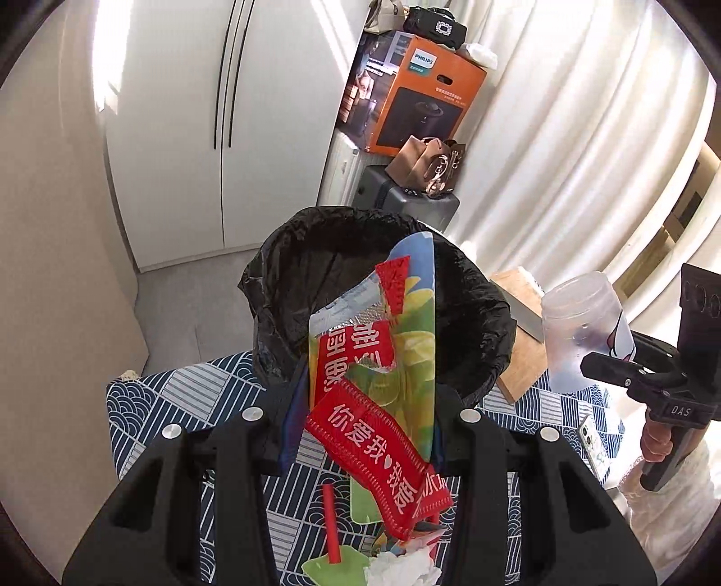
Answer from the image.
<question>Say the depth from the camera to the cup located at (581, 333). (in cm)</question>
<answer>Roughly 13.8 cm.</answer>
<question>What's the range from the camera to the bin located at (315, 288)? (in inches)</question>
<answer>It's about 14.3 in away.</answer>
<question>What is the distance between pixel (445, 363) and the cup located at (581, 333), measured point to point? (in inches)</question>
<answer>Around 6.7 in.</answer>
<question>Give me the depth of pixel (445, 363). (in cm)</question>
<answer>The camera is 29.2 cm from pixel (445, 363).</answer>
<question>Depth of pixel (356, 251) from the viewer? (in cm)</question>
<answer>About 35.4 cm from the camera.</answer>
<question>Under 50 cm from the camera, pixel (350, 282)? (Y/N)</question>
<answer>Y</answer>
